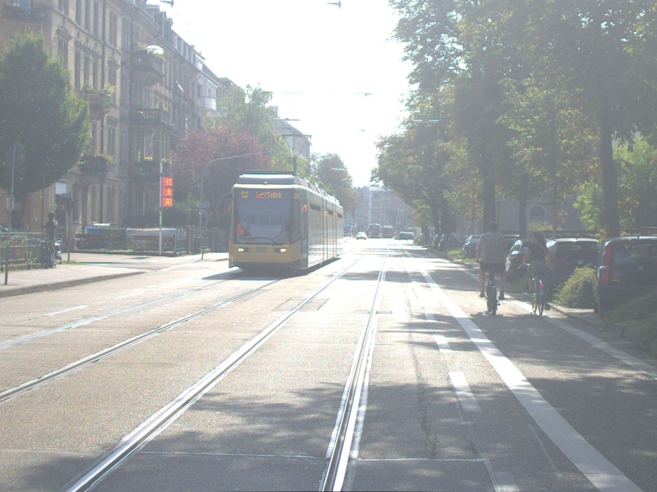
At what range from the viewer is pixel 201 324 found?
22555 mm

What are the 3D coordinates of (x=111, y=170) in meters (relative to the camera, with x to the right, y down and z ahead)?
(-12.13, -4.18, 78.66)

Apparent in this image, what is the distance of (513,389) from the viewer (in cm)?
1391

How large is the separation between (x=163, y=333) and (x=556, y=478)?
12185mm

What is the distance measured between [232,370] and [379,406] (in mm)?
3437

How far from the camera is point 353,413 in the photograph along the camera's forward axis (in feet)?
39.3

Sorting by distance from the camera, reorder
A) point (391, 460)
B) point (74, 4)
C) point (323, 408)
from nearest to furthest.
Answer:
point (391, 460)
point (323, 408)
point (74, 4)

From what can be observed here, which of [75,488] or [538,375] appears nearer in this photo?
[75,488]

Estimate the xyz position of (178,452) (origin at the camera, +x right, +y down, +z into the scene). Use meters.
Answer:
(-1.03, 1.42, 9.71)

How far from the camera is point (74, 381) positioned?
1406 centimetres

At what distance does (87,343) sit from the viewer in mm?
18300

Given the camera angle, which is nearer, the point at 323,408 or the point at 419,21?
the point at 323,408

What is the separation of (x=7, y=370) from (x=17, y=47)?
5702 centimetres

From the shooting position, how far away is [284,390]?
44.0 ft

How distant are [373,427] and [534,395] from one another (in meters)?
2.83

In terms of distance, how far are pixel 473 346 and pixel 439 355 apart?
1.74m

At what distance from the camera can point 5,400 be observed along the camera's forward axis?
1246 cm

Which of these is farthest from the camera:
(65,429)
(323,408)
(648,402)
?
(648,402)

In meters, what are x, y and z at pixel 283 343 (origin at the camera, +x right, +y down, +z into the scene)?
(-0.61, 1.32, 19.15)

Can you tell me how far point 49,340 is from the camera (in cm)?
1914

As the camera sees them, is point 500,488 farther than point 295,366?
No

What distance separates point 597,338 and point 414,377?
7520 millimetres

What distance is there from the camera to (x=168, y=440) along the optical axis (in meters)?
10.3
